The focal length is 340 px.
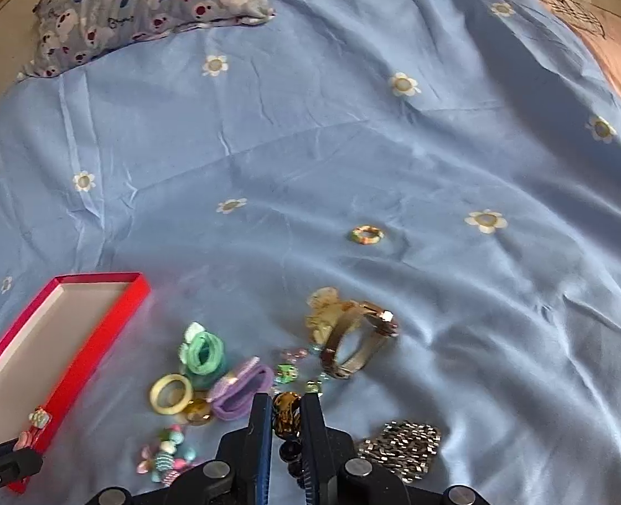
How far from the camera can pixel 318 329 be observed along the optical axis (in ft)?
0.78

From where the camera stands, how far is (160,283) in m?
0.37

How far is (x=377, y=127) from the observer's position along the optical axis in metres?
0.49

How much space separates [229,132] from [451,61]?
40.1 centimetres

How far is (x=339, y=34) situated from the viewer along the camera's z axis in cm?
50.0

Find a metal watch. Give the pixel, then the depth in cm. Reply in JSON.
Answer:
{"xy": [355, 343], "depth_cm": 23.7}

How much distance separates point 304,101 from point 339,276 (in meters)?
0.36

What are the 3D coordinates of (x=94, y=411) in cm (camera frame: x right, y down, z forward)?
(-19.0, 13.2, 23.0)

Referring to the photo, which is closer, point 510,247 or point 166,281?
point 510,247

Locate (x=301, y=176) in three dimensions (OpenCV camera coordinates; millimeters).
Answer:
(-12, -108, 479)

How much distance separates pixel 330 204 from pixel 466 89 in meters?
0.32

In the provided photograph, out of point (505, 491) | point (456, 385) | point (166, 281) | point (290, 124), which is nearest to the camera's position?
point (505, 491)

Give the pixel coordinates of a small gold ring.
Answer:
(367, 235)

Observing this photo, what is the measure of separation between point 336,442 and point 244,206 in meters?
0.41

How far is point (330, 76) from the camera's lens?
51.4 cm

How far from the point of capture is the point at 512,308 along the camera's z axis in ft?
0.71

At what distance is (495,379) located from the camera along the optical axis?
179 millimetres

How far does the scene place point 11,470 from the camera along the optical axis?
0.11 metres

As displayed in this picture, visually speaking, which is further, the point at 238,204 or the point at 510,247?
the point at 238,204
